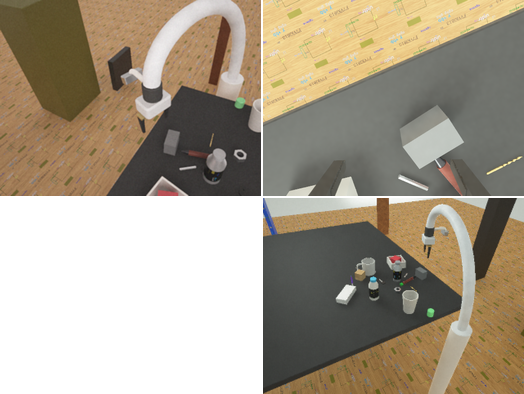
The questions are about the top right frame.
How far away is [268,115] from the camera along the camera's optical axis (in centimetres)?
111.5

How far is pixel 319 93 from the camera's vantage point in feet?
3.58

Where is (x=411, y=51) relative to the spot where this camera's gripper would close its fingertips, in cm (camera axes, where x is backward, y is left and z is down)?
(-91.1, -9.4, -30.1)

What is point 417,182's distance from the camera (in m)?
0.28

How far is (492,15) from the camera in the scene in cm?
101.3

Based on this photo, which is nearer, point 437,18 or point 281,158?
point 281,158

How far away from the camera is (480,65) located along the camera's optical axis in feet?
0.80

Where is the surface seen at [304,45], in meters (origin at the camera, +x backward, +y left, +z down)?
(-1.018, 0.473, -0.280)

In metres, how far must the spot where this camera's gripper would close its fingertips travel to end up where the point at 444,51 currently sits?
0.16

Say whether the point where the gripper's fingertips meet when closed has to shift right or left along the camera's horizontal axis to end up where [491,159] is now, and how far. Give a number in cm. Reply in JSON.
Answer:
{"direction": "right", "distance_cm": 14.2}

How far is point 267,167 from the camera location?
0.886ft

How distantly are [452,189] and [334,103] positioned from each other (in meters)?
0.22

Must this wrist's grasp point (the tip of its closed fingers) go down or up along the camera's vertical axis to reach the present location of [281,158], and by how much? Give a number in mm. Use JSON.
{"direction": "down", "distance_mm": 39}

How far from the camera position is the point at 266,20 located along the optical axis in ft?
3.21

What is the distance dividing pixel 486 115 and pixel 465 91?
0.05 meters

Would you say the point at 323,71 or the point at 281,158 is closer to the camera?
the point at 281,158

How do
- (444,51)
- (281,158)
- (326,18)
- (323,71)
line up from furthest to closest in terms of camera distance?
(323,71) → (326,18) → (281,158) → (444,51)

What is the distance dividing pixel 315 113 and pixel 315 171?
9.0cm

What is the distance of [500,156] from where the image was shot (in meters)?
0.28

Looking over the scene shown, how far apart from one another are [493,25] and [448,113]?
0.12 meters

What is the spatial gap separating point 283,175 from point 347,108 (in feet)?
0.46

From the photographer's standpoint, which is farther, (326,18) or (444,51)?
(326,18)

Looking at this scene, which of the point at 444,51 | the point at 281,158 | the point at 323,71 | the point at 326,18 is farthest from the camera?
the point at 323,71

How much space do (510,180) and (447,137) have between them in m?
0.16

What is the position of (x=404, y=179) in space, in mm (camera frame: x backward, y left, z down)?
(-277, -16, 119)

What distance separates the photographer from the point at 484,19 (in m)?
1.02

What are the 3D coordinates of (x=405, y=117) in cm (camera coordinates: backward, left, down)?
(-25.7, -1.6, 2.6)
